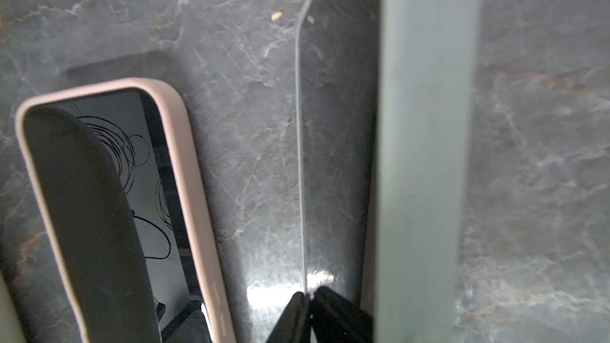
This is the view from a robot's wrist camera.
Operator: How far does the TCP still need to travel forward to reach the level of the pink-cased phone? No need to be exact.
Robot: Around 0.03m
Operator: Should the TCP slide left or right to align with the pink-cased phone?
Robot: Left
